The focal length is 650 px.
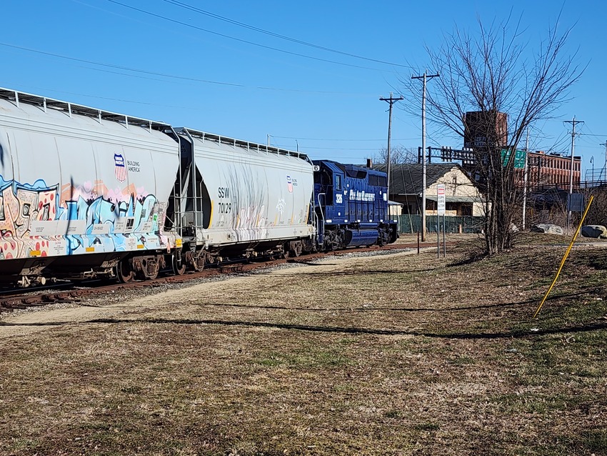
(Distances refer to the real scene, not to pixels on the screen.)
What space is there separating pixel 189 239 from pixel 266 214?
5140 millimetres

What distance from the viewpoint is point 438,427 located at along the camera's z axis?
557 cm

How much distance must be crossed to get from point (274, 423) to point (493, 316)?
6.25 meters

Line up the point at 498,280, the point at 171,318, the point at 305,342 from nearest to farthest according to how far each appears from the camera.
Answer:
the point at 305,342, the point at 171,318, the point at 498,280

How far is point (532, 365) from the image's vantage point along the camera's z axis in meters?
7.53

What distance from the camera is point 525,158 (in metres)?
21.6

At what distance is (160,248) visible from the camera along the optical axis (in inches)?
696

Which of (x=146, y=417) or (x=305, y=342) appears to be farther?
(x=305, y=342)

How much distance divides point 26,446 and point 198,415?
149 centimetres

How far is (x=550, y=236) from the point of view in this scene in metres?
32.4

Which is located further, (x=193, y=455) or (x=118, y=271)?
(x=118, y=271)

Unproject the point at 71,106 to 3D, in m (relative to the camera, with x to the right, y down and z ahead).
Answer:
(-5.40, -2.81, 15.08)

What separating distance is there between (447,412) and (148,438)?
2695 millimetres

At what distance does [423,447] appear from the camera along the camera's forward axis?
199 inches

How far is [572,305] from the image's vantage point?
10.6 m

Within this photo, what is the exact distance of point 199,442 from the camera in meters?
5.28

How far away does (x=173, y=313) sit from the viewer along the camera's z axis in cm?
1229

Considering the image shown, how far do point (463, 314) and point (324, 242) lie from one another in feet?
63.2

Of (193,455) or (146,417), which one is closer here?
(193,455)

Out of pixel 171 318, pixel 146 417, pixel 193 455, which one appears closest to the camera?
pixel 193 455

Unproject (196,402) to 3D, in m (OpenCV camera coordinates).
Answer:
(-1.06, 1.73, 6.44)

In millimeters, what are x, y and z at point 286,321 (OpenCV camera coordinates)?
(-287, 1604, 11086)

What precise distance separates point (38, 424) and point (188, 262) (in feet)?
48.2
